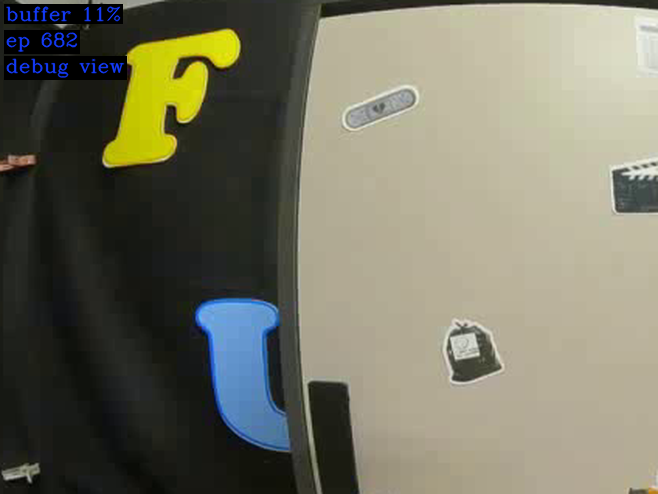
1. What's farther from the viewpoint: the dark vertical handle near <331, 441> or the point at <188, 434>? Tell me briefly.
The more distant is the point at <188, 434>.
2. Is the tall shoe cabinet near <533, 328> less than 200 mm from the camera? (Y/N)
N
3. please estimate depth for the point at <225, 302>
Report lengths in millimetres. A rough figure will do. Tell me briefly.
It's 837 mm away.
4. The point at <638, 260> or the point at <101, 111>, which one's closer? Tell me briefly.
I'd say the point at <638, 260>.
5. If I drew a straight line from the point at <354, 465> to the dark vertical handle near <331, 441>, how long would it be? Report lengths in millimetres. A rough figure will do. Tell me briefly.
Best guess: 25 mm.
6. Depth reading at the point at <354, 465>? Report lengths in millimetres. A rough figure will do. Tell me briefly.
I'd estimate 334 mm.
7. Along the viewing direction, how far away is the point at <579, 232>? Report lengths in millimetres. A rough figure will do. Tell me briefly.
Looks like 291 mm.
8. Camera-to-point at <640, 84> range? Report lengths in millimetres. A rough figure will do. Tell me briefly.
Its depth is about 282 mm.
